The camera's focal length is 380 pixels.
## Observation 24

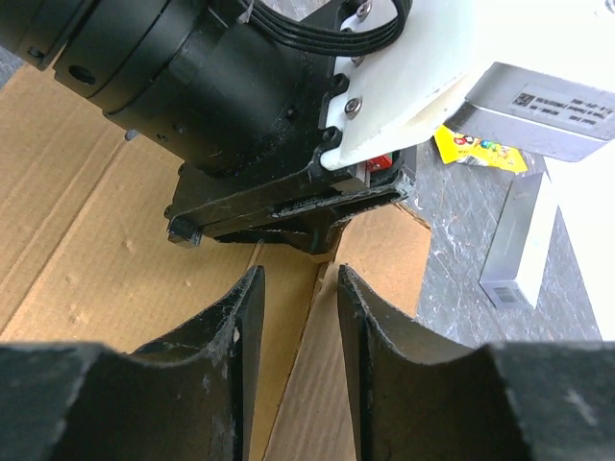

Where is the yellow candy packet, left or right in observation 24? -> right
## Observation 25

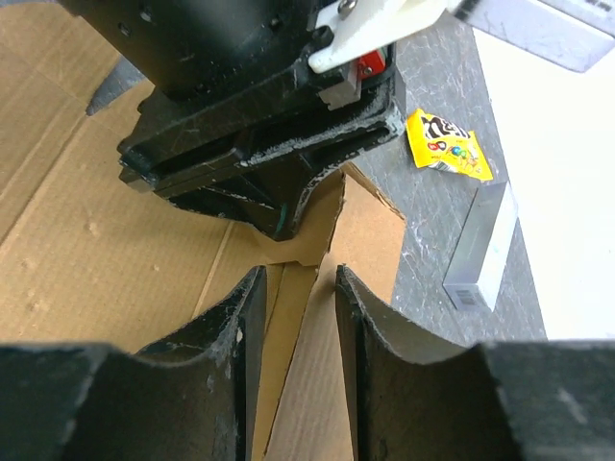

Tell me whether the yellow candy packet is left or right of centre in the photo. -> right
